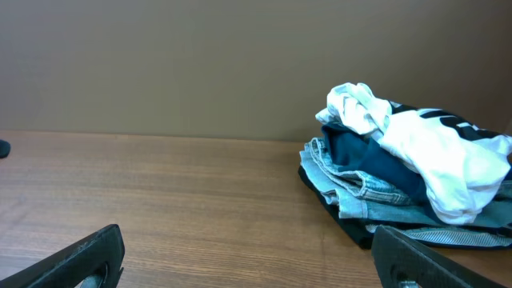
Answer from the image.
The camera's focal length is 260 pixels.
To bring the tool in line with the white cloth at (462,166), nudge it right.
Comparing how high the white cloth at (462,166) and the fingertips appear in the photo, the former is higher.
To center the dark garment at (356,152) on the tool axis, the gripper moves 14.8 centimeters to the right and 9.7 centimeters down.
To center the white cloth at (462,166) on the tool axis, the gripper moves 23.3 centimeters to the right and 7.2 centimeters down.
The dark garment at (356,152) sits 32.0 centimeters from the gripper's fingertips.
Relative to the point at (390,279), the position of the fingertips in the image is higher.
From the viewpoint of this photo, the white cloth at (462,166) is 28.8 centimeters away.
